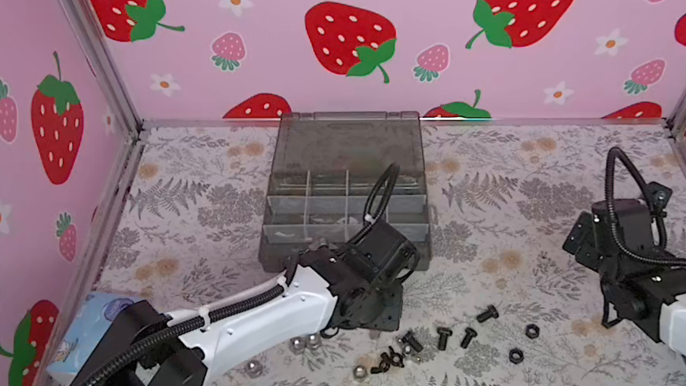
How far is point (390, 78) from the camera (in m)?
1.192
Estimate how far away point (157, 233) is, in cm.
106.3
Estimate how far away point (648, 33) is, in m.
1.111
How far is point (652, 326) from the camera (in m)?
0.618
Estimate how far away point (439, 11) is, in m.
1.075
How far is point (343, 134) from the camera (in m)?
1.216
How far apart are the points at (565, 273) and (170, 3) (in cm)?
86.8
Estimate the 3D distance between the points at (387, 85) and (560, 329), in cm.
58.6
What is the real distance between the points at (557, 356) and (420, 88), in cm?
58.8
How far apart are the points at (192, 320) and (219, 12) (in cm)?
72.2
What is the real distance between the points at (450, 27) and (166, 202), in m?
0.639
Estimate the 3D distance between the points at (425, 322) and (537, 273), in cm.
22.3
